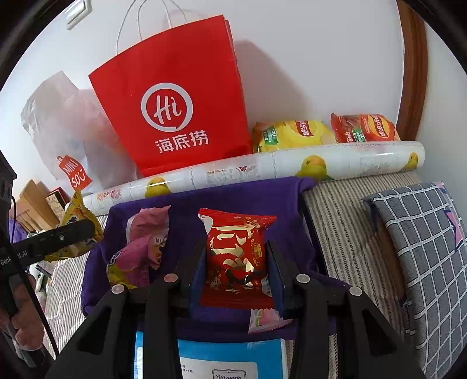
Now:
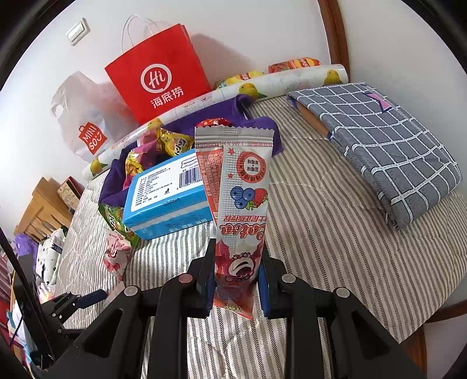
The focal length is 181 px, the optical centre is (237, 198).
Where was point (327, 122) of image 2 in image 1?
[413, 296]
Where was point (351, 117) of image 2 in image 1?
[432, 273]
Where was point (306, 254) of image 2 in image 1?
out of view
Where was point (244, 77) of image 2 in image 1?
[303, 130]
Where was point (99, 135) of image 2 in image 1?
[81, 173]
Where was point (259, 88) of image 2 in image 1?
[331, 168]
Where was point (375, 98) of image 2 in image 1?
[452, 221]
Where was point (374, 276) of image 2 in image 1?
out of view
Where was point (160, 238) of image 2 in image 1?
out of view
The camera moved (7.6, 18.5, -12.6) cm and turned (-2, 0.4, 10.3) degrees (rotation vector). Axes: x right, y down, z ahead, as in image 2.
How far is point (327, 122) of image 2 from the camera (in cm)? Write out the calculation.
Match in image 1: (413, 296)
Lens distortion: too large to triangulate
Depth by eye ~ 23.1 cm
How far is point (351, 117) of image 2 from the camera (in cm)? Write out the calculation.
Match in image 1: (432, 273)
Lens distortion: too large to triangulate
Depth by eye ~ 23.7 cm
